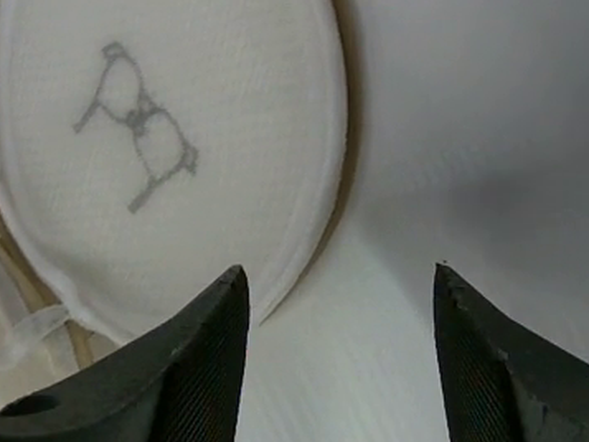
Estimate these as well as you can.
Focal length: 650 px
The lid at x=155, y=126 has a depth from the camera of 21.2 centimeters.
The spot at x=177, y=404 has a depth from the camera of 8.7 centimeters.
The spot at x=236, y=17 has a depth from the camera of 18.4 centimeters.
The spot at x=149, y=300 has a depth from the camera of 22.9 centimeters.
The spot at x=525, y=17 has a depth from the camera of 13.7 centimeters.
The spot at x=223, y=431 has a depth from the camera of 11.6 centimeters.
The photo places the spot at x=114, y=427 at a depth of 6.7 centimeters.
